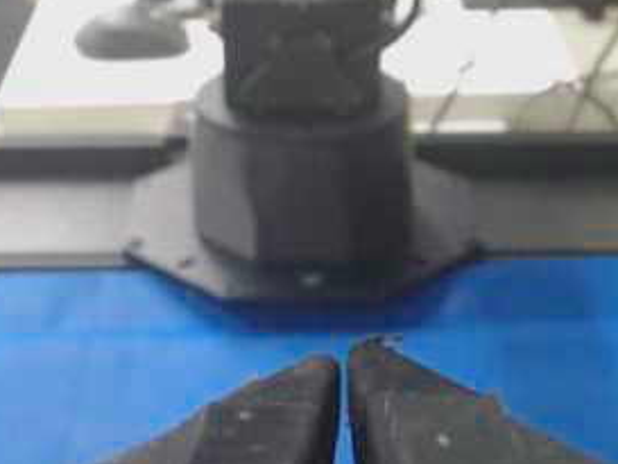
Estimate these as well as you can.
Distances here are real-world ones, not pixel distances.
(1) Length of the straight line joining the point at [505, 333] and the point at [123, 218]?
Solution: ~9.9 inches
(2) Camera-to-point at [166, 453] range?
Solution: I'd say 4.5 inches.
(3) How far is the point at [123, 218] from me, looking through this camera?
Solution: Maybe 33.4 inches.
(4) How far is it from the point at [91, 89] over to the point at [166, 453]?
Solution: 46.0 inches or so.
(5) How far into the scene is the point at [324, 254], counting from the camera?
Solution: 29.8 inches, roughly.
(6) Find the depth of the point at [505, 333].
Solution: About 27.9 inches.
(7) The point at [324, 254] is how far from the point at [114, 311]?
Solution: ~4.4 inches
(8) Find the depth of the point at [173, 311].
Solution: Roughly 29.4 inches from the viewpoint.
